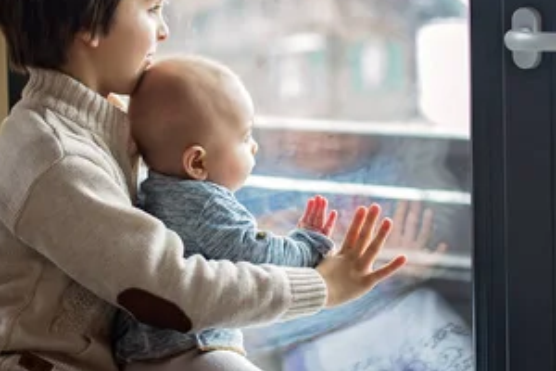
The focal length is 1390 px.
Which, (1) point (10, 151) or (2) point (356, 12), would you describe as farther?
(2) point (356, 12)

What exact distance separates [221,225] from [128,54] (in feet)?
0.84

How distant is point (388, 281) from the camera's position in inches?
82.7

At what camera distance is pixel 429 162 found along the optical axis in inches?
80.0

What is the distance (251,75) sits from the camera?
221 centimetres

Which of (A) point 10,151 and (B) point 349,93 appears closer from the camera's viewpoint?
(A) point 10,151

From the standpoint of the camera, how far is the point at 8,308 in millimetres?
1779

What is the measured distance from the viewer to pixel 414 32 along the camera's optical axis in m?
2.02

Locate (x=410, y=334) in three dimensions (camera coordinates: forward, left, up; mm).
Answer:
(2104, -200, -225)

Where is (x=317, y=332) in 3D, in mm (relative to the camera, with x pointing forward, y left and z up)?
(2187, -63, -230)

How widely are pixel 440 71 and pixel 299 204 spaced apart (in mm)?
335

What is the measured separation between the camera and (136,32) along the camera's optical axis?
182 centimetres

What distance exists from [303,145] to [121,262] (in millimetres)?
560

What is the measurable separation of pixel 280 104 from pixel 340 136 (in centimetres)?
12

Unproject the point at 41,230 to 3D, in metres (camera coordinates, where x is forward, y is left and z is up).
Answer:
(1.71, 0.29, -0.05)

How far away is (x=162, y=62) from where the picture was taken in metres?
1.84

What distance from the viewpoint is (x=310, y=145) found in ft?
7.07

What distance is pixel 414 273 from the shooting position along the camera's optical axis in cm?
208

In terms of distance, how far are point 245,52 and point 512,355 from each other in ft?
2.10

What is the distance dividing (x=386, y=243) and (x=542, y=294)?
0.27 m

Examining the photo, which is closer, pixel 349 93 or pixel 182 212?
pixel 182 212
